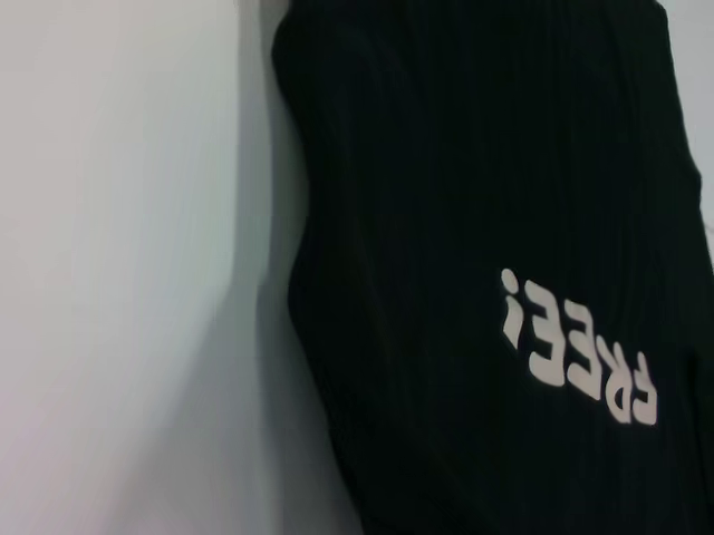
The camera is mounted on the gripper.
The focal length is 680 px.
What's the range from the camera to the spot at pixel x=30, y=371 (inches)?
about 6.5 in
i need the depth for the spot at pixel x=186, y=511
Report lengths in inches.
about 7.3 in
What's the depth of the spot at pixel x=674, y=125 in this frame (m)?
about 0.627 m
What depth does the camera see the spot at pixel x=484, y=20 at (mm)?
about 399 mm
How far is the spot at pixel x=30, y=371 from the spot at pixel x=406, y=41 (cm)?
about 23.2 cm
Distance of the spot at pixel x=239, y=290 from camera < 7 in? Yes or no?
no
